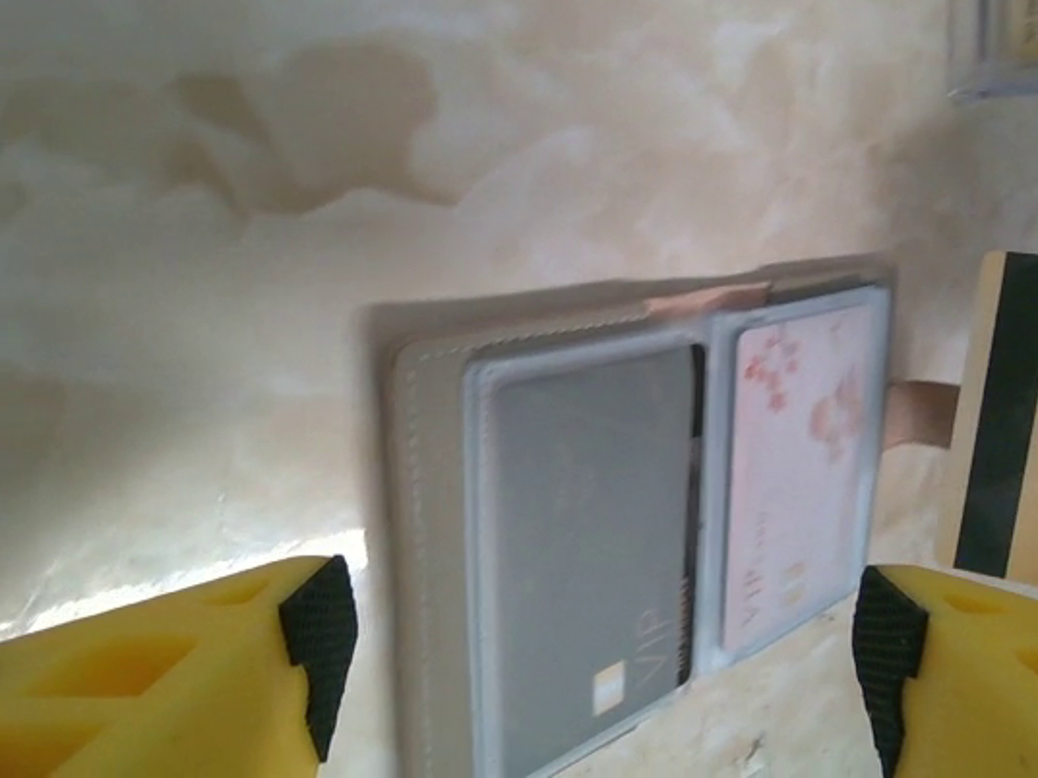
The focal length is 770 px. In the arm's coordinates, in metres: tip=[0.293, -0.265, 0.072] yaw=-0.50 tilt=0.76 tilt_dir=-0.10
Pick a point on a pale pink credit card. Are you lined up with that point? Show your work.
Pale pink credit card: pixel (802, 370)
Going straight down, the gripper lands at: (394, 467)
Offset right in the image ≈ 0.104 m
Offset up in the image ≈ 0.003 m
Image right, in the arm's axes = (cos(yaw), sin(yaw)) = (cos(-0.50), sin(-0.50)) = (0.878, -0.479)
Image up, in the arm's axes = (-sin(yaw), cos(yaw)) = (0.479, 0.878)
Move = offset right × image right + offset up × image up = 0.104 × (0.878, -0.479) + 0.003 × (0.479, 0.878) = (0.093, -0.047) m
Target = tip + move = (0.293, -0.265) + (0.093, -0.047) = (0.386, -0.312) m
Distance to move = √(0.093² + (-0.047)²) = 0.104 m
Lined up (within 0.02 m)? 0.104 ≥ 0.02, so no
